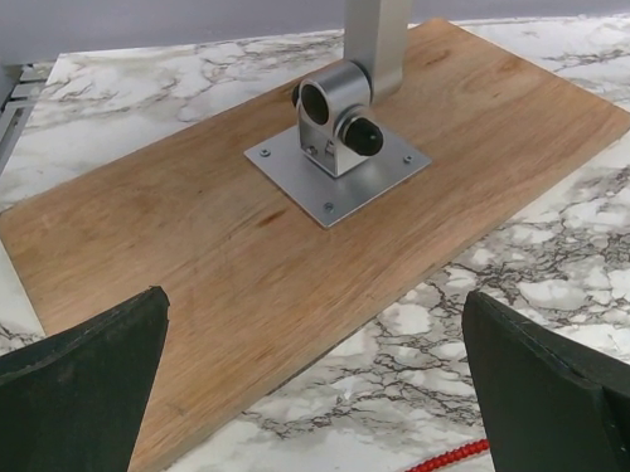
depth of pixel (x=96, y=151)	41 centimetres.
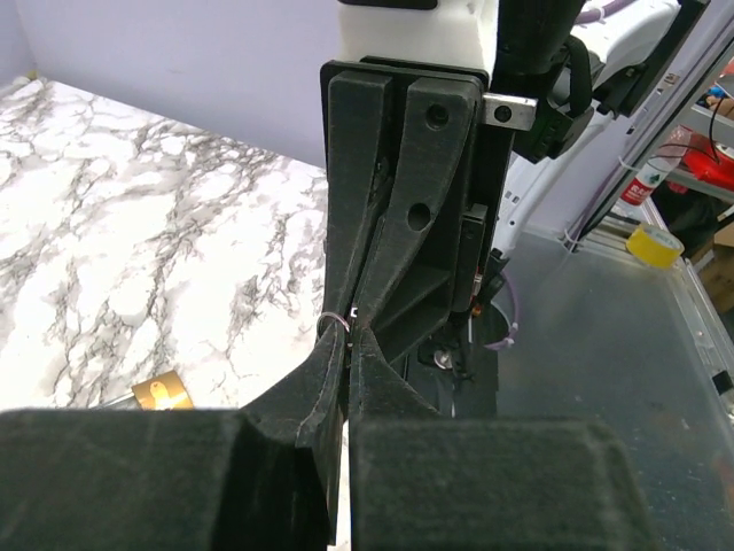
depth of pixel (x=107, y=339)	50 centimetres.
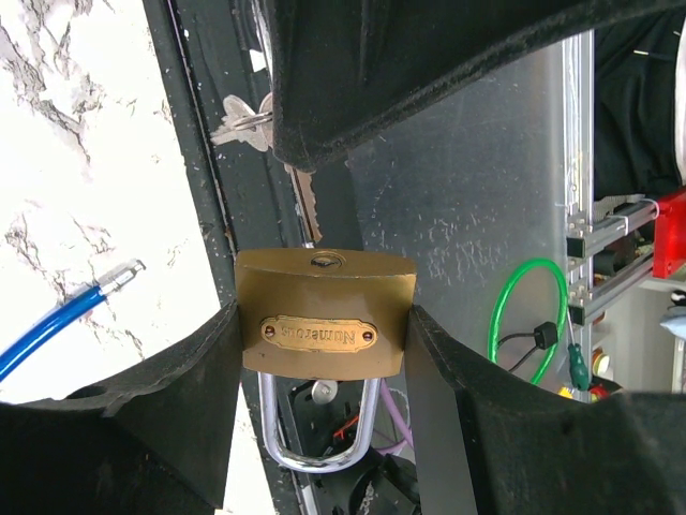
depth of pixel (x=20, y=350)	27 centimetres.
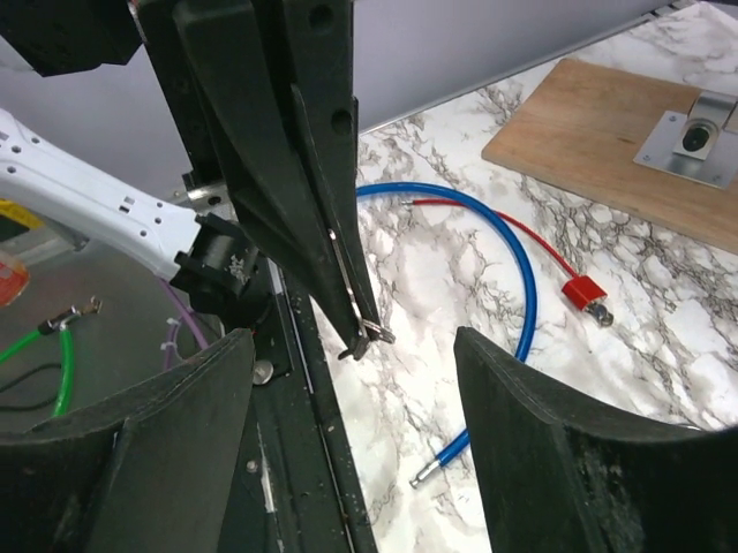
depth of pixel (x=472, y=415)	12 centimetres.
